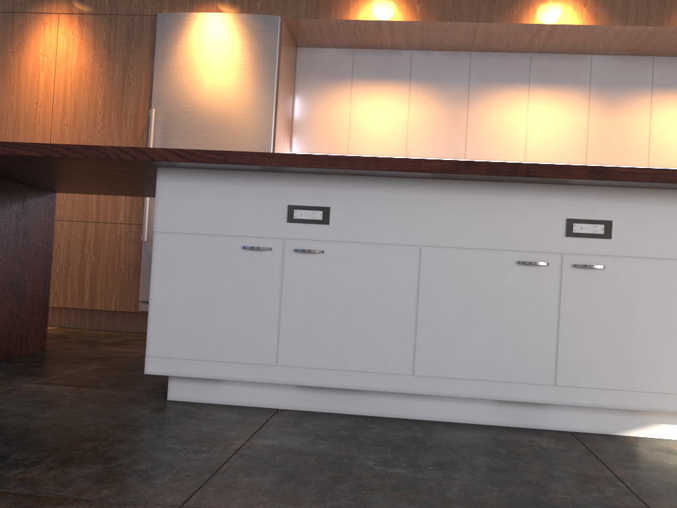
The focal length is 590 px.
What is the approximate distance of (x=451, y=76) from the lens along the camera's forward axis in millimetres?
4844

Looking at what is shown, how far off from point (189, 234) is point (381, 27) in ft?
9.53

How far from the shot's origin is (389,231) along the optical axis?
2.19 metres

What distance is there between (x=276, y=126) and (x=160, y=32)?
1.14 metres

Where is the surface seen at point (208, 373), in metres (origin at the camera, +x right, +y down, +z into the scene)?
(-0.59, 0.41, 2.24)

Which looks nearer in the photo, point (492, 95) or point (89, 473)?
point (89, 473)

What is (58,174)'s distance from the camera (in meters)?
2.65

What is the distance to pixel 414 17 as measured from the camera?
4332mm

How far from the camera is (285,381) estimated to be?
222 cm

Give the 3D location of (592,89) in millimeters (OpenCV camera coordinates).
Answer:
(1852, -1436, 4746)

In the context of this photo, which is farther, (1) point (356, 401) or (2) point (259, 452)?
(1) point (356, 401)

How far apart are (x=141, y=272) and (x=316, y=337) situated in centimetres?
268

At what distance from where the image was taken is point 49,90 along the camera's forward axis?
179 inches

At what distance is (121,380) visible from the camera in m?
2.64

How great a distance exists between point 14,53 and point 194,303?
11.8 feet

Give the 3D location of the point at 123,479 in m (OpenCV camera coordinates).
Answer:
(-0.59, 0.52, 1.44)

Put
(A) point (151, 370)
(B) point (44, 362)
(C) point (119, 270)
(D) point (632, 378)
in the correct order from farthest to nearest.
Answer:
1. (C) point (119, 270)
2. (B) point (44, 362)
3. (A) point (151, 370)
4. (D) point (632, 378)

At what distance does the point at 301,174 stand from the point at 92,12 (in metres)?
3.37

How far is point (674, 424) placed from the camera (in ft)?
7.07

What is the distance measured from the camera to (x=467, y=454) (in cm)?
181

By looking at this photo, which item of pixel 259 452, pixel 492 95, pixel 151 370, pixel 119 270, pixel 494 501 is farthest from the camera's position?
pixel 492 95

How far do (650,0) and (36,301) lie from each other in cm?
450

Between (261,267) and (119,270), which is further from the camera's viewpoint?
(119,270)
